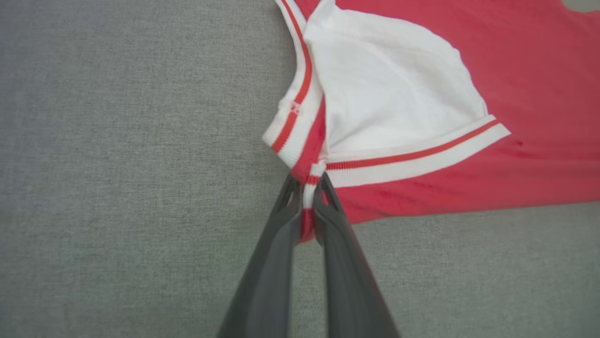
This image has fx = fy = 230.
Quick one: depth of the point at column 182, row 79? Report lengths in cm.
15.5 centimeters.

the depth at the point at column 526, row 19? Report lengths in cm.
It's about 22.8 centimeters away.

For the log: distance between the point at column 518, row 100 and the point at column 526, row 19? Report lengths in cm.
It's about 11.3 centimeters.

Please report the distance between the lens and the point at column 191, row 161. Report lengths in cm.
It's 14.2 centimeters away.

When you look at this photo, can you tell me which of the two, the point at column 115, row 322 or the point at column 332, row 217, is positioned farther away from the camera that took it?
The point at column 115, row 322, I'd say.

How far away does the point at column 518, row 100 sit from the point where this was shot? Report lengths in cm.
Close to 19.4 centimeters.

Tell me how far into the scene the point at column 313, row 283 sits, measured from the camera. Report lengths in cm.
About 13.7 centimeters from the camera.

